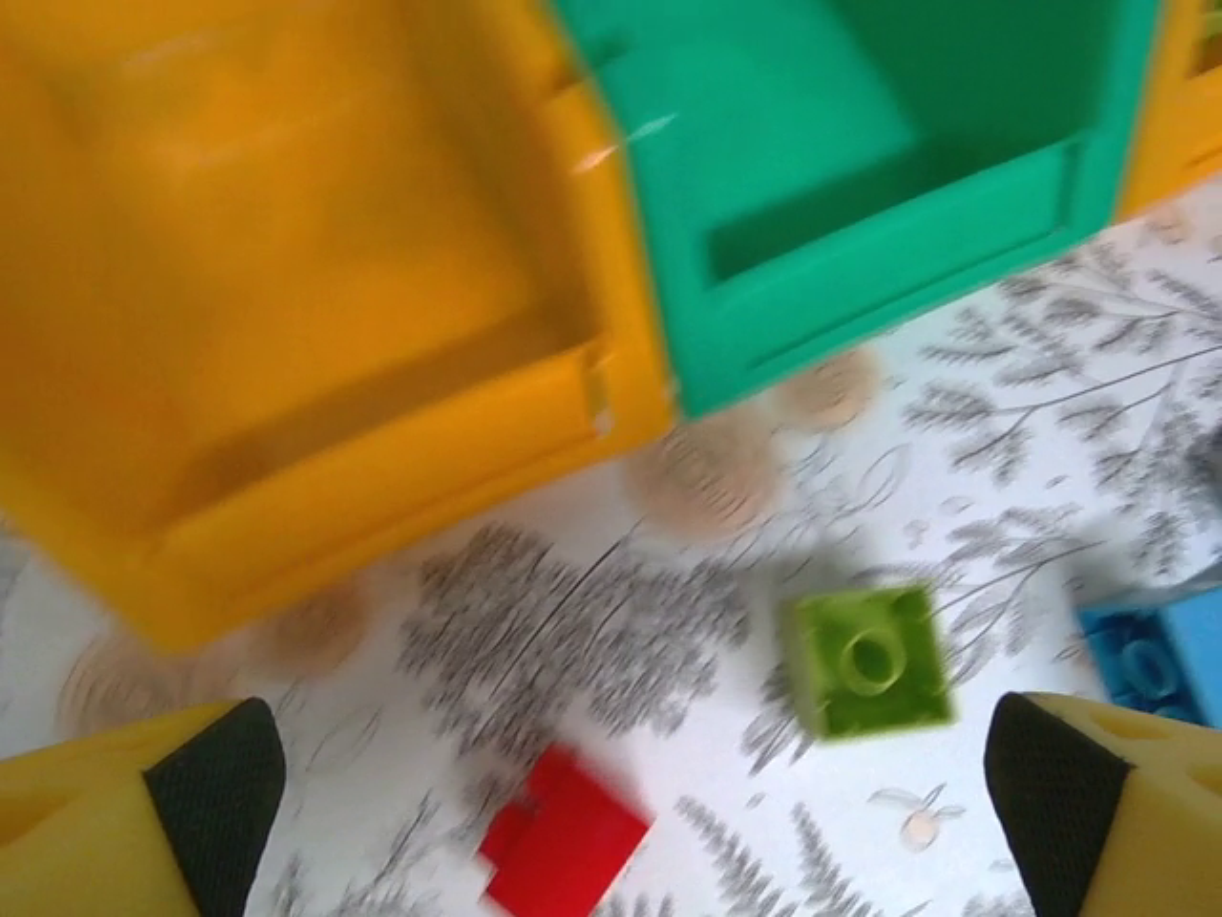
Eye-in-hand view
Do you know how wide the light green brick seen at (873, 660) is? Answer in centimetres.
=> Approx. 3.6 centimetres
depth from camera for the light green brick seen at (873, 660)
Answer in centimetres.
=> Approx. 16.8 centimetres
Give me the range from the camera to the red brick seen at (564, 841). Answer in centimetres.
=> Approx. 14.9 centimetres
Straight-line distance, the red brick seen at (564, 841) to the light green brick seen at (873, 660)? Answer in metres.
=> Approx. 0.078 metres
